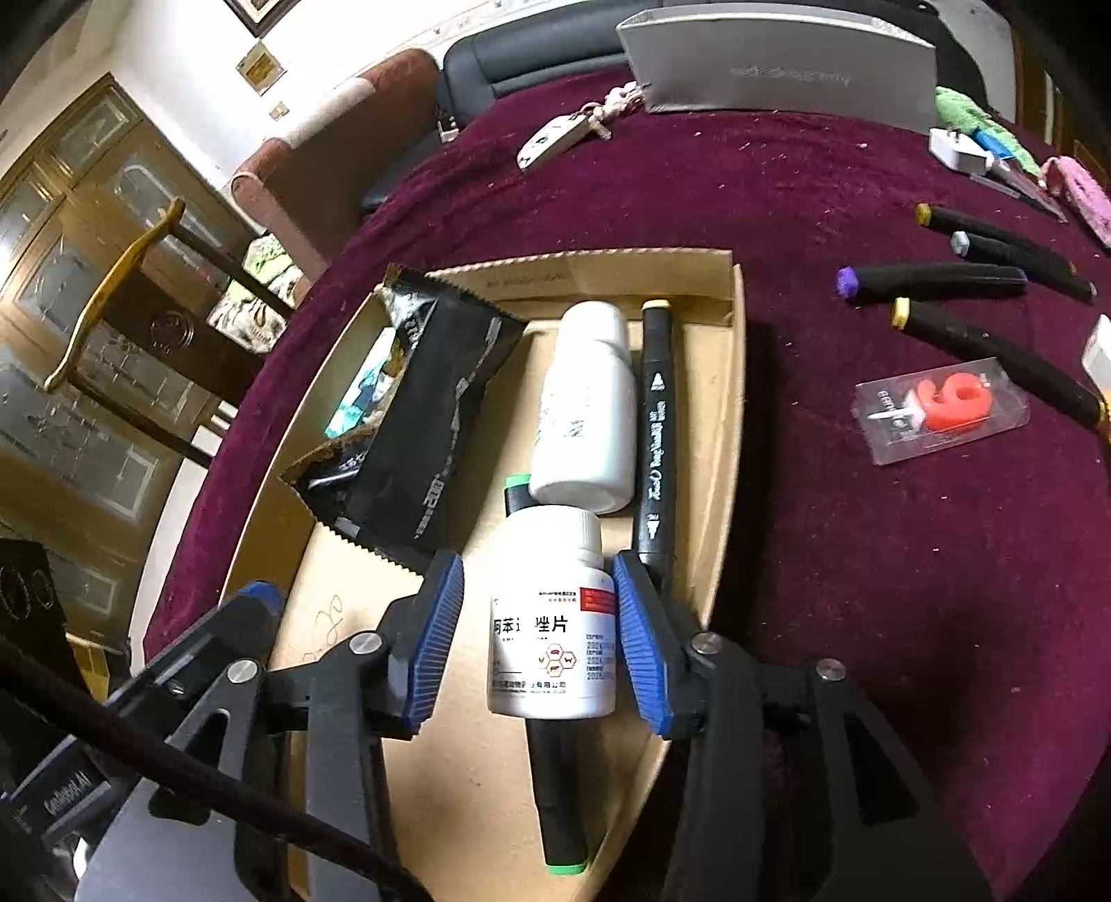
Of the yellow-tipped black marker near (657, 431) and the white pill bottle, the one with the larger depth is the yellow-tipped black marker.
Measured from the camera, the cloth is four inches away.
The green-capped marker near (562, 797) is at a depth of four inches.
